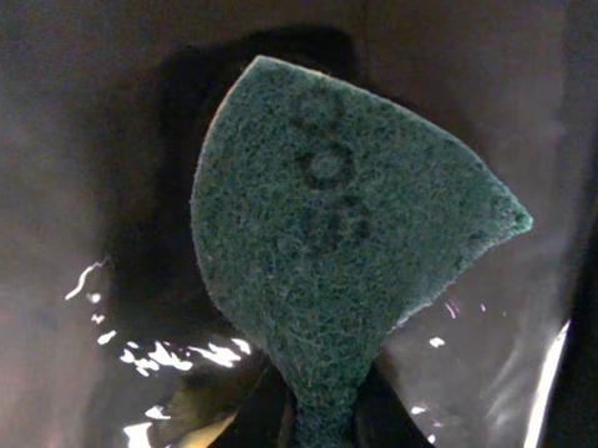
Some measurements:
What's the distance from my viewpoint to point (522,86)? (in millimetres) 95 mm.
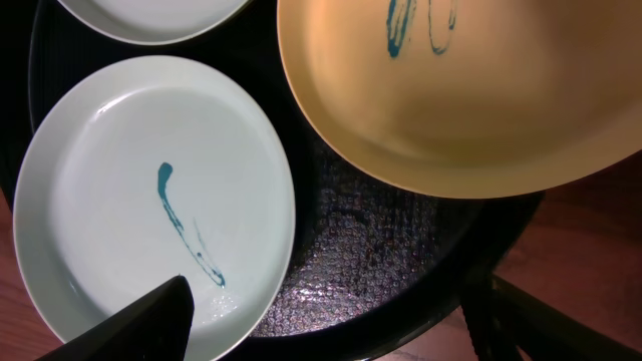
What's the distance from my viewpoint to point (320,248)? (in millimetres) 188 mm.
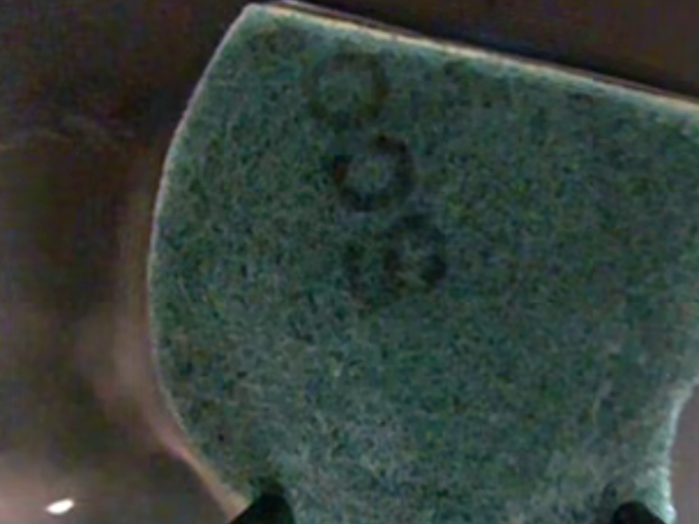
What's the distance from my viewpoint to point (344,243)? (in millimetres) 93 mm.
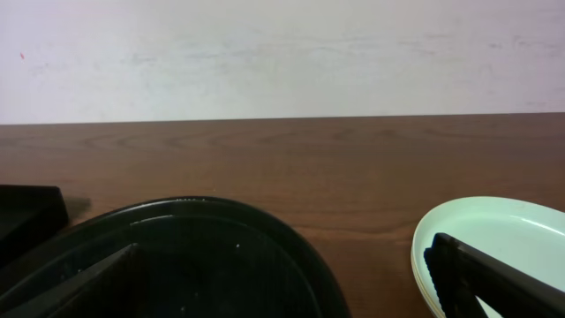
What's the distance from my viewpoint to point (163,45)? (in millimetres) 558 mm.
